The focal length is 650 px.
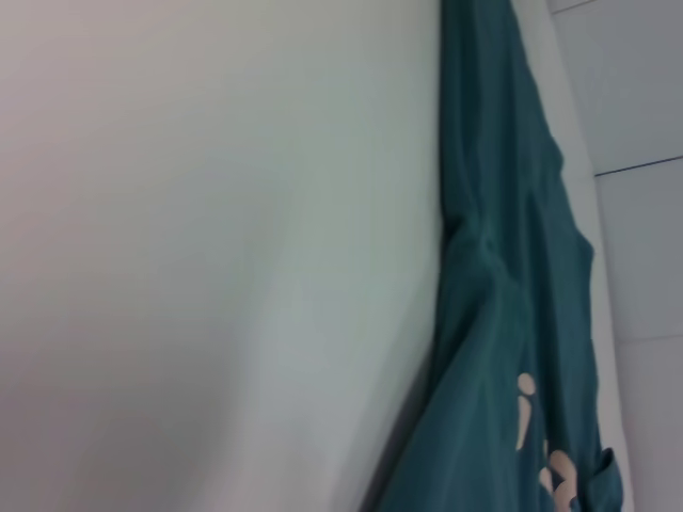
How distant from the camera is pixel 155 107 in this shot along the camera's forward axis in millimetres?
149

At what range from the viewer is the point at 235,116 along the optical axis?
17.8cm

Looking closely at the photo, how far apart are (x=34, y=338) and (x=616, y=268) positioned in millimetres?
1244

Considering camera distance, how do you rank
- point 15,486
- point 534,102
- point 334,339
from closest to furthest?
point 15,486 < point 334,339 < point 534,102

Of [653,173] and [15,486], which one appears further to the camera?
[653,173]

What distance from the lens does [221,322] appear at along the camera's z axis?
0.157 metres

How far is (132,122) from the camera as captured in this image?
142 millimetres

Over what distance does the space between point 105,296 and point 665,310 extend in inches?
46.15

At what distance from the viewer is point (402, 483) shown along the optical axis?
20.8 cm

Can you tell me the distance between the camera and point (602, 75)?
1171 mm

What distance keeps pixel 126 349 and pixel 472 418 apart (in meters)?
0.171

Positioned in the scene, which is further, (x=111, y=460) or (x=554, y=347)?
(x=554, y=347)

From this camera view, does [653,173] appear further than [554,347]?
Yes

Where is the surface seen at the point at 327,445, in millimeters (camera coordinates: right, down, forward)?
(-2, 55, 192)

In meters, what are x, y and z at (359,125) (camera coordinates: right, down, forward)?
(0.010, -0.054, 0.257)

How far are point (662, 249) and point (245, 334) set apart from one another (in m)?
1.201

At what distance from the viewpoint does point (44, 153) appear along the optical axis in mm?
119

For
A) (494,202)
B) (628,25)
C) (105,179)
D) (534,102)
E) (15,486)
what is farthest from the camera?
(628,25)

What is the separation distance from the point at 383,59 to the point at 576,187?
77.0 cm

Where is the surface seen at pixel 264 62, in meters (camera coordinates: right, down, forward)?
(-0.021, -0.060, 0.198)

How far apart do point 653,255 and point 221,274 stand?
47.30 inches

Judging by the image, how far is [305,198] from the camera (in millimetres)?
206

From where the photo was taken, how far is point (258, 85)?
0.631 ft
